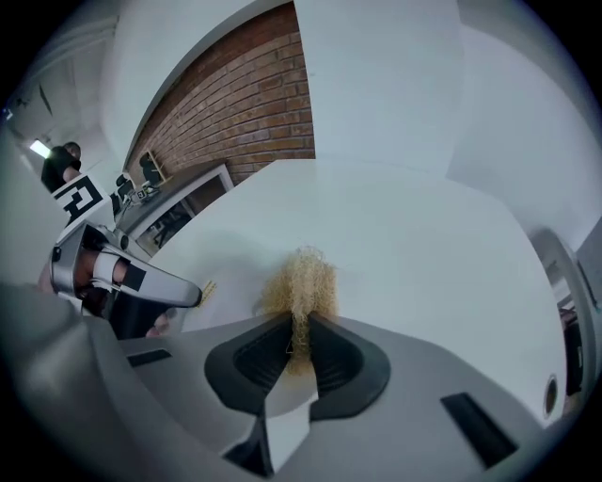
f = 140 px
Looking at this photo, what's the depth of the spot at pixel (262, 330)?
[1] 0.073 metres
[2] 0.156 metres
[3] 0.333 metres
1
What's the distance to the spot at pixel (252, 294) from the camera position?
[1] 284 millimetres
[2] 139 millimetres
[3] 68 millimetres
2
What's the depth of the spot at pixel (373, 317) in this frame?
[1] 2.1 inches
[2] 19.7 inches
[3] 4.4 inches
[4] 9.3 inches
3
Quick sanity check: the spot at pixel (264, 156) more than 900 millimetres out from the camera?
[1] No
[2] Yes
1
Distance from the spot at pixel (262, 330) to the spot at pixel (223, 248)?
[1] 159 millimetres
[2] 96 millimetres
1
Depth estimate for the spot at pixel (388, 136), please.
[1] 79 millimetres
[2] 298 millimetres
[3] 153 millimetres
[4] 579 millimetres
2
